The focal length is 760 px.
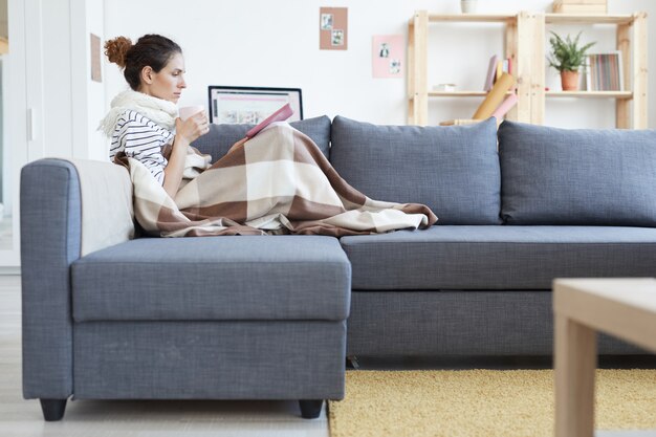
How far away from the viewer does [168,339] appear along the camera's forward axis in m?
1.68

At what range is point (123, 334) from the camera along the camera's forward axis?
1.68m

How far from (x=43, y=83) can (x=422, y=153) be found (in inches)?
95.5

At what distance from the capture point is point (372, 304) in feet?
6.79

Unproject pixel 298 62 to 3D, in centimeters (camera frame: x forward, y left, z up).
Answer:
(446, 18, 92)

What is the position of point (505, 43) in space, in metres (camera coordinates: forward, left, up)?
(4.55, -1.06, 1.05)

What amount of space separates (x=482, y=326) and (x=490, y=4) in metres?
2.98

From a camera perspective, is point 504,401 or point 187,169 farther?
point 187,169

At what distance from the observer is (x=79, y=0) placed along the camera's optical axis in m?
4.05

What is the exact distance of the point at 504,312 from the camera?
2090mm

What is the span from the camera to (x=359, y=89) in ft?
14.8

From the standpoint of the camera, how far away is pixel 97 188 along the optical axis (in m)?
1.84

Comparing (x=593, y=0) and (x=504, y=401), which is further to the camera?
(x=593, y=0)

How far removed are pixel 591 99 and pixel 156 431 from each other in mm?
3763

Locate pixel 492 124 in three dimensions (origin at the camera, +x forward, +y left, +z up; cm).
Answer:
(271, -59, 34)

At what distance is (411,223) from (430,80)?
2479 millimetres

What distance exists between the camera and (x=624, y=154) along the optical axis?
264 centimetres

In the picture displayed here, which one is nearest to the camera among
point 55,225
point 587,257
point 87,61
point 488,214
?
point 55,225

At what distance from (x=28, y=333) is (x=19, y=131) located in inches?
108

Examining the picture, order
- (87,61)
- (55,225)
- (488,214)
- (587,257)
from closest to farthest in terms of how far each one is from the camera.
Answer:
(55,225), (587,257), (488,214), (87,61)

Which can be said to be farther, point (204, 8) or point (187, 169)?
point (204, 8)

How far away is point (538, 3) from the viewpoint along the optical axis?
459 cm

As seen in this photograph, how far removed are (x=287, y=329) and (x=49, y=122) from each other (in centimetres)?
290
